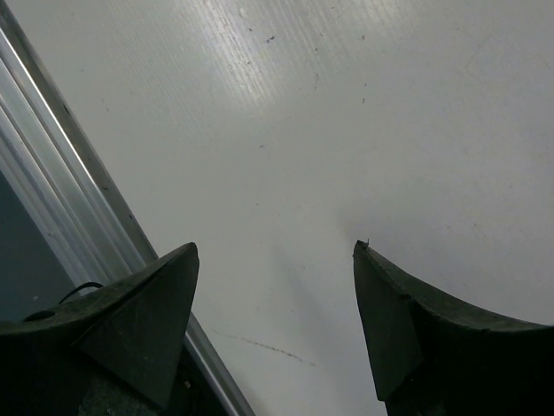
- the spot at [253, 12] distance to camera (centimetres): 24.0
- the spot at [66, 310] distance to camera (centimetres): 8.3
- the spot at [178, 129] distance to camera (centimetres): 27.9
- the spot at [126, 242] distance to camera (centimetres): 32.3
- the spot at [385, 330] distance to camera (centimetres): 9.9
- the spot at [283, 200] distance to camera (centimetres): 27.1
